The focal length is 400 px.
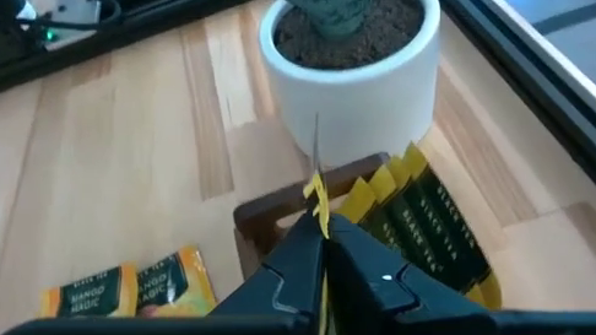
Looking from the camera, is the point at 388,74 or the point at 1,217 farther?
the point at 1,217

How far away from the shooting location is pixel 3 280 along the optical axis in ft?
0.818

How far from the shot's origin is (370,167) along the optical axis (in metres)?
0.161

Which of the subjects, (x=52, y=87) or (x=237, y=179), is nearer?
(x=237, y=179)

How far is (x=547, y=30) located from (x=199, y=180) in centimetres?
153.3

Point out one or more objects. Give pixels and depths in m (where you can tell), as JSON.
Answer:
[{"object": "tray", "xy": [254, 227], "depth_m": 0.166}, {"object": "yellow tea sachet", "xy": [318, 199]}, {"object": "white plant pot", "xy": [348, 52], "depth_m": 0.199}]

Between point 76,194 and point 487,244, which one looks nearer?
point 487,244

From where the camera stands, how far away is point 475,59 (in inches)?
10.69

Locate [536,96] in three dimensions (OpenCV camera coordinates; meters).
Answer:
(0.138, -0.041, 0.233)

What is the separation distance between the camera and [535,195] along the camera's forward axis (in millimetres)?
209

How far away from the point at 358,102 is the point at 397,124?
0.034 m

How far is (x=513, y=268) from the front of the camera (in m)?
0.191

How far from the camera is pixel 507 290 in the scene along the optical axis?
0.611ft

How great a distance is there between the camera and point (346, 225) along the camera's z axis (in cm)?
9.8

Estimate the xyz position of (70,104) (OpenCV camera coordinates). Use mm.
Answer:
(-198, -54, 342)

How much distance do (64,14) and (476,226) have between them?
0.396 m

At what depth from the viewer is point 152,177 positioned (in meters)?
0.273

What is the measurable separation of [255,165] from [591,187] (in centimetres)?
18.6
